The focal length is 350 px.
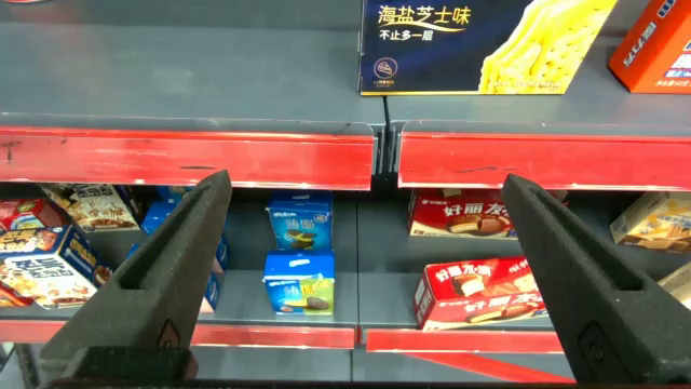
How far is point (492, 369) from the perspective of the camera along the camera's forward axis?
0.613 meters

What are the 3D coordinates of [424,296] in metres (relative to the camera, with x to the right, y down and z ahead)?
(0.121, 0.153, 0.524)

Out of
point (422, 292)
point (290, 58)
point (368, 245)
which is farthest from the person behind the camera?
point (368, 245)

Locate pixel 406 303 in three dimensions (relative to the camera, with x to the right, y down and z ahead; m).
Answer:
(0.106, 0.184, 0.592)

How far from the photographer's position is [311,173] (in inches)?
10.14

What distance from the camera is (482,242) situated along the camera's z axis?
0.660m

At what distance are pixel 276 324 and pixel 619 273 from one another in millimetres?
552

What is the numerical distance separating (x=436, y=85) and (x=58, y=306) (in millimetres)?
669

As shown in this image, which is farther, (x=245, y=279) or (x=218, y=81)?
(x=245, y=279)

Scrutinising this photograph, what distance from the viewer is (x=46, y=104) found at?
0.844ft

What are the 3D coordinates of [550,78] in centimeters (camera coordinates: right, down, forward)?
(15.2, -8.5, 25.8)

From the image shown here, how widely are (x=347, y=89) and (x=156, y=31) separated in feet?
0.662

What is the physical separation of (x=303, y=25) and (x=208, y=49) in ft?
0.308

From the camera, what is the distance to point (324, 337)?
0.578 meters

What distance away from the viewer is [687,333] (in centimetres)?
6.7

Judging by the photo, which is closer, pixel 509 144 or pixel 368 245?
pixel 509 144

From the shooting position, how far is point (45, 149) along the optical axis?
24.9 centimetres

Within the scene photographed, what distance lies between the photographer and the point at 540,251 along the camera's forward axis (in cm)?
10.0

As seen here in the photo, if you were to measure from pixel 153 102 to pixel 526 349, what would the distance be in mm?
643

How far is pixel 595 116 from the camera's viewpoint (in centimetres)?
25.2

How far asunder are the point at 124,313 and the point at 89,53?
33.3 cm

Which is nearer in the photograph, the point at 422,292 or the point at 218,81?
the point at 218,81

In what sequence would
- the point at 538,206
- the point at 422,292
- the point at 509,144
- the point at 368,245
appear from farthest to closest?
the point at 368,245 → the point at 422,292 → the point at 509,144 → the point at 538,206
